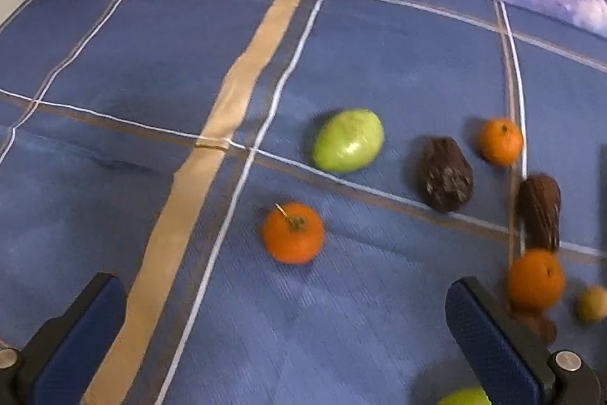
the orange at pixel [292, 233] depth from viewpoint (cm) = 21.2
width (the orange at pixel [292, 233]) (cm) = 3.7
